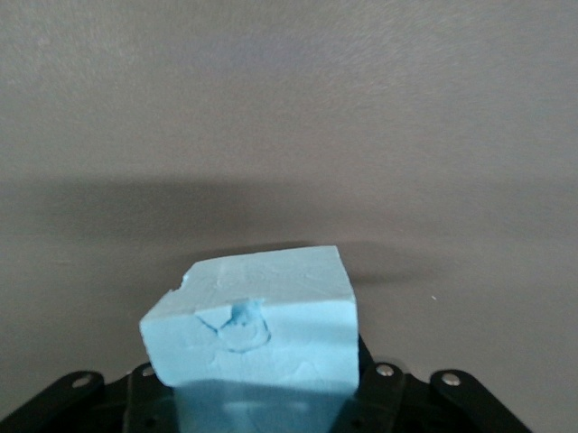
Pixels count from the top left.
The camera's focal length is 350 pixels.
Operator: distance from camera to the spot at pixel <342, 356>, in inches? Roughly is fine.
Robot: 4 in
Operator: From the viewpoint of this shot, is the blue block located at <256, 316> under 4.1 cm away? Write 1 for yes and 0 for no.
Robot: 0
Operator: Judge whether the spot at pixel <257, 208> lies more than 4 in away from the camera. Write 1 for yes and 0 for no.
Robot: 1
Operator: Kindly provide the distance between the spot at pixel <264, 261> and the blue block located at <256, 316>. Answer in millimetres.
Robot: 43 mm
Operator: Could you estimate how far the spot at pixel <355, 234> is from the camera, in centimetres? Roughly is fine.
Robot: 18 cm
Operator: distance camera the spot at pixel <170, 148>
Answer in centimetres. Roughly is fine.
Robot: 17 cm
